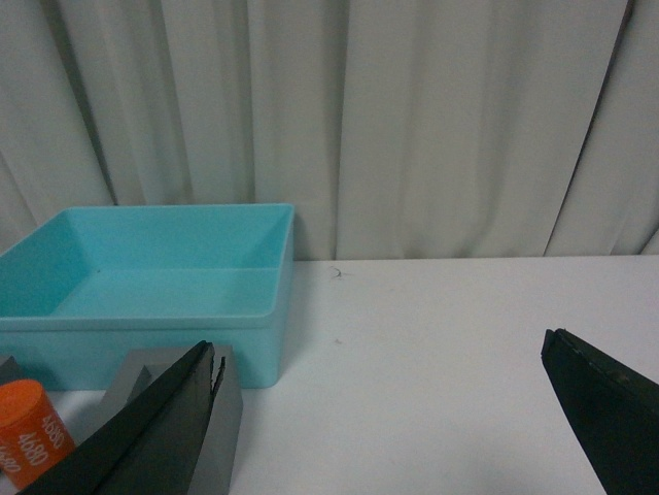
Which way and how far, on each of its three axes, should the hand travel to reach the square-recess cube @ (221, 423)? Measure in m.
0.092 m to the left, 0.202 m down and 0.130 m forward

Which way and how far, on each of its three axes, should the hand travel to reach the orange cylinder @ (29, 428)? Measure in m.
0.231 m to the left, 0.194 m down and 0.119 m forward

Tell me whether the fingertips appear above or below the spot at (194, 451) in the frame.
above

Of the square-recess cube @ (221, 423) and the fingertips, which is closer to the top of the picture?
the fingertips

